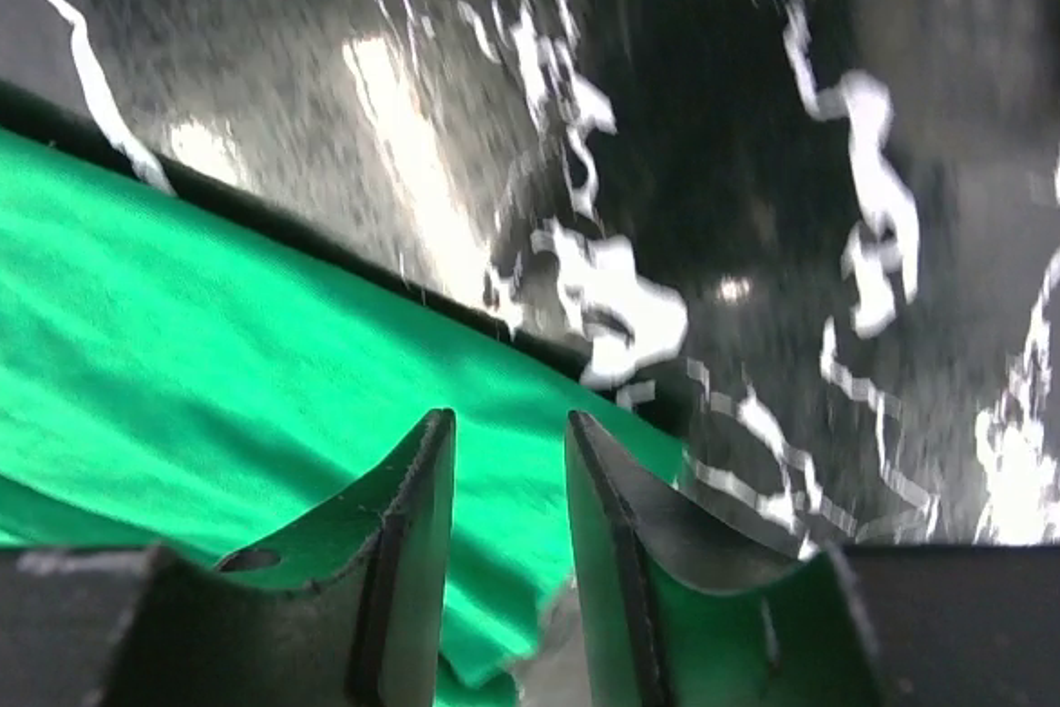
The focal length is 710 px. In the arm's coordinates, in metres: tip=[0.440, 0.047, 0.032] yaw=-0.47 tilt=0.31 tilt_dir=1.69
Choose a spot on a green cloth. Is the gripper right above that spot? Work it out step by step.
Green cloth: at (152, 371)
Going straight down, the gripper lands at: (522, 370)
Offset right in the picture ~ -0.104 m
Offset up in the picture ~ -0.018 m
Picture right, in the arm's axes = (cos(yaw), sin(yaw)) = (cos(-0.47), sin(-0.47)) = (0.892, -0.453)
Picture up, in the arm's axes = (-sin(yaw), cos(yaw)) = (0.453, 0.892)
Move = offset right * picture right + offset up * picture up = -0.104 * (0.892, -0.453) + (-0.018) * (0.453, 0.892) = (-0.101, 0.031) m
New position = tip + move = (0.440, 0.047) + (-0.101, 0.031) = (0.339, 0.078) m
Length of the move = sqrt((-0.101)**2 + 0.031**2) = 0.106 m
Lined up (within 0.02 m)? 0.106 >= 0.02, so no
